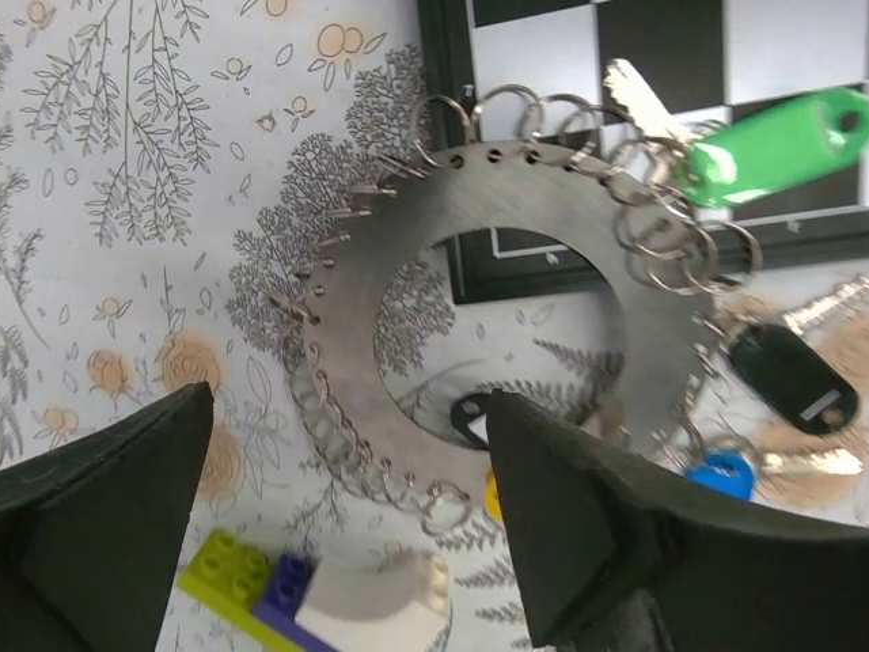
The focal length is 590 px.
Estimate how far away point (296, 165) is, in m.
0.22
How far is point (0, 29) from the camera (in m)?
0.23
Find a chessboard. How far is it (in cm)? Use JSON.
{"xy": [732, 55], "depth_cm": 16.9}
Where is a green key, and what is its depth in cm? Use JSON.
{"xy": [804, 139], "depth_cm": 16.1}
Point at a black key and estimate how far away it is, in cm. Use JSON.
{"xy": [784, 370], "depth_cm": 19.8}
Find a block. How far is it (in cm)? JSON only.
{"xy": [224, 577], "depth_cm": 24.1}
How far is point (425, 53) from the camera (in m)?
0.18
